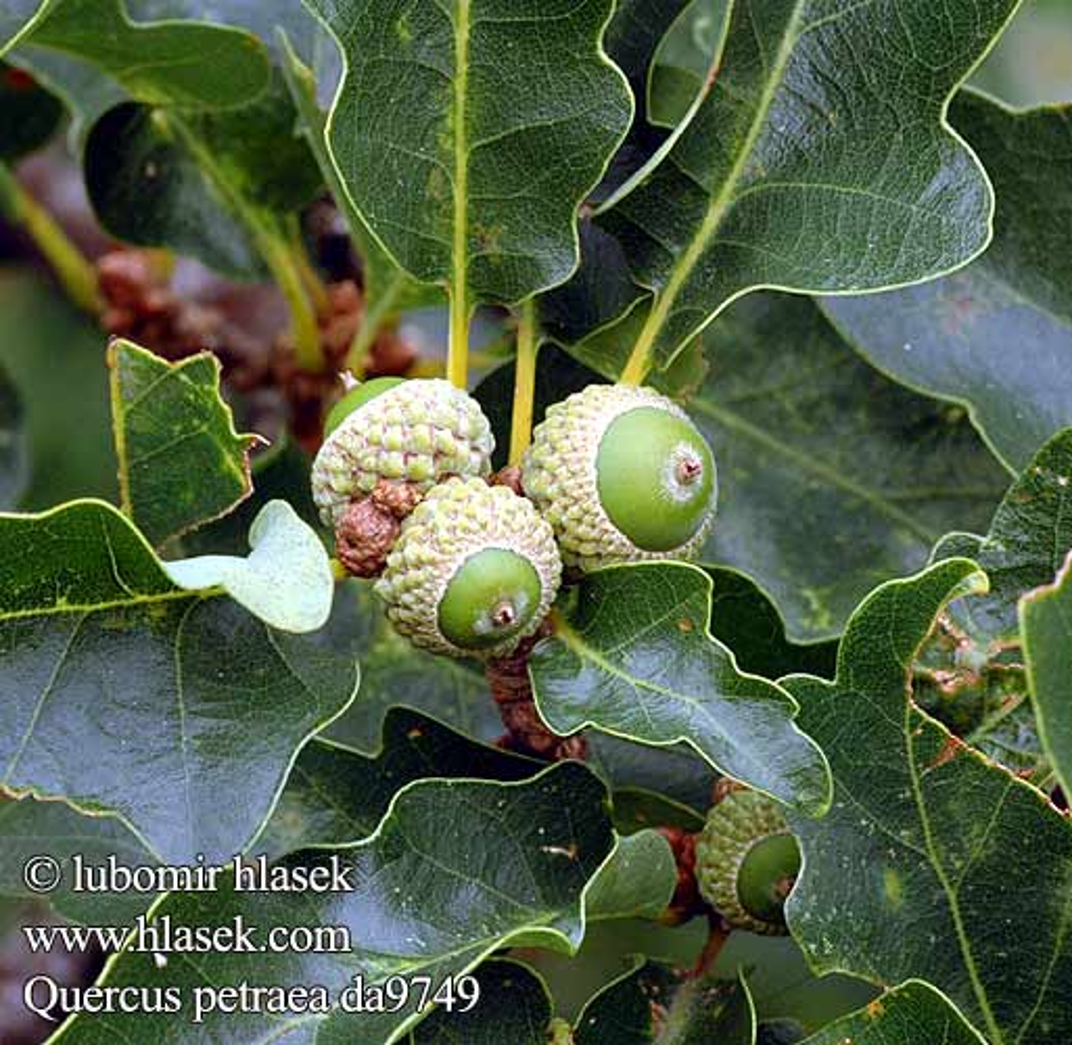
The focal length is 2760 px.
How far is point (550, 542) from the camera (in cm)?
21.6
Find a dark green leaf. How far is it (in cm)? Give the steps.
Location: (828, 462)
Endpoints: (728, 312), (899, 571)
Apparent span = sqrt((899 - 728)^2 + (571 - 312)^2) = 310 px
True span: about 3.0 cm
Distance from the camera = focal length * true span / apparent span = 2760 * 3.0 / 310 = 26.7 cm
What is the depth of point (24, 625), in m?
0.210
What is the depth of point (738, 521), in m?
0.268
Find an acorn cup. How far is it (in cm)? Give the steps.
Location: (621, 477)
Endpoints: (538, 427), (707, 529)
Apparent span = sqrt((707 - 538)^2 + (529 - 427)^2) = 197 px
True span: about 1.6 cm
Distance from the camera = focal length * true span / apparent span = 2760 * 1.6 / 197 = 22.4 cm
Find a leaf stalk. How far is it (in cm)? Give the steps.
Location: (525, 383)
Endpoints: (519, 462), (531, 299)
Apparent span = sqrt((531 - 519)^2 + (462 - 299)^2) = 163 px
True span: about 1.4 cm
Distance from the camera = focal length * true span / apparent span = 2760 * 1.4 / 163 = 23.7 cm
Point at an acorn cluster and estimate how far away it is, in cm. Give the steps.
Location: (492, 529)
Endpoints: (324, 521), (713, 483)
Apparent span = sqrt((713 - 324)^2 + (521 - 483)^2) = 391 px
True span: about 3.1 cm
Distance from the camera = focal length * true span / apparent span = 2760 * 3.1 / 391 = 21.9 cm
